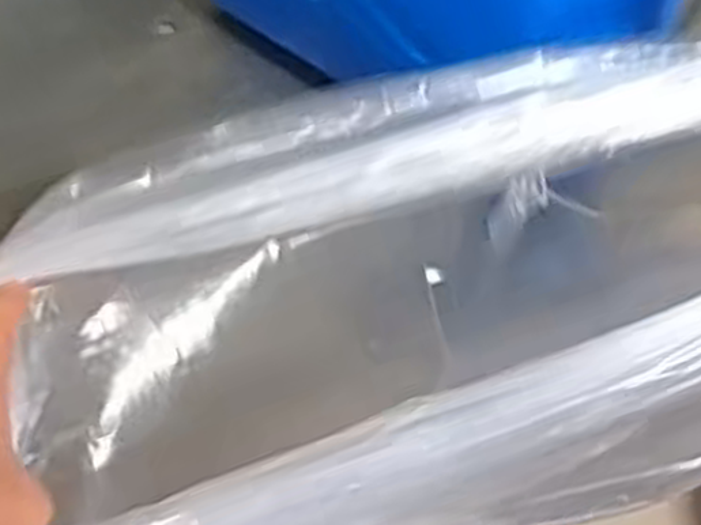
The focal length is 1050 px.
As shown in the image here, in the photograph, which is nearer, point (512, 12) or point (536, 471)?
point (536, 471)

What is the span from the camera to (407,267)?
19.59 inches

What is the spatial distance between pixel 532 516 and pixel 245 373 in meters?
0.20

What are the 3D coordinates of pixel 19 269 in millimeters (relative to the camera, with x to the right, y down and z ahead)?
(-123, 2, 422)

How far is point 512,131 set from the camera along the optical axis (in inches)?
15.48

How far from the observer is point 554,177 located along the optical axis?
52.1cm

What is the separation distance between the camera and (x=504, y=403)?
370 mm

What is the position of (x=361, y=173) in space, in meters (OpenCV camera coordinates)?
(0.005, -0.034, 0.399)

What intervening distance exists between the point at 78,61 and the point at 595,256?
1.840ft

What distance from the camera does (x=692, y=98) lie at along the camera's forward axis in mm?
381

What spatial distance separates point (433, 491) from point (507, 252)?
17.6 centimetres

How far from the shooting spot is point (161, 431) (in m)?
0.52

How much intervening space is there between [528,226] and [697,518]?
102.7 centimetres

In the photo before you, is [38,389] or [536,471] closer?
[536,471]

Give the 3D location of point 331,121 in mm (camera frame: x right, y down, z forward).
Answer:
(-7, -57, 426)

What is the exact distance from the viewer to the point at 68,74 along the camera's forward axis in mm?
920

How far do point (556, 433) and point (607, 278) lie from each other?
17.8 cm

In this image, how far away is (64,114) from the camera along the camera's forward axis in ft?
3.03

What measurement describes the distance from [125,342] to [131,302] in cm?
1.9

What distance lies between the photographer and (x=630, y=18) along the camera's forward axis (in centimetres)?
50.8
